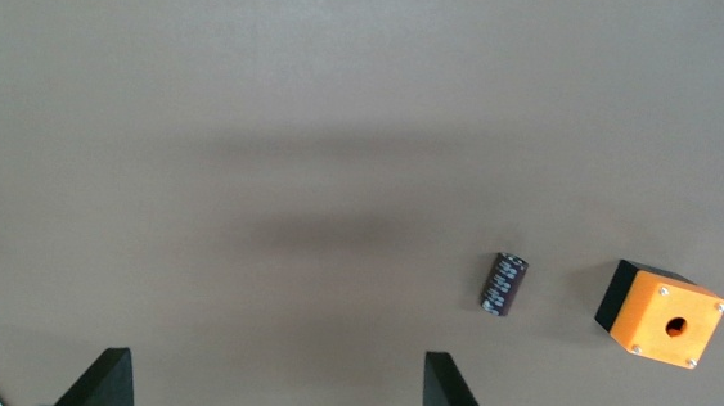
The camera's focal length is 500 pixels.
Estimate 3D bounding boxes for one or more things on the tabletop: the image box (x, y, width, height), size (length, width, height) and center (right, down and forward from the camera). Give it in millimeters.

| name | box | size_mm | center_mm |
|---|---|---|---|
| black cylindrical capacitor | [481, 253, 48, 63] | [64, 26, 30] | [146, 83, 542] |

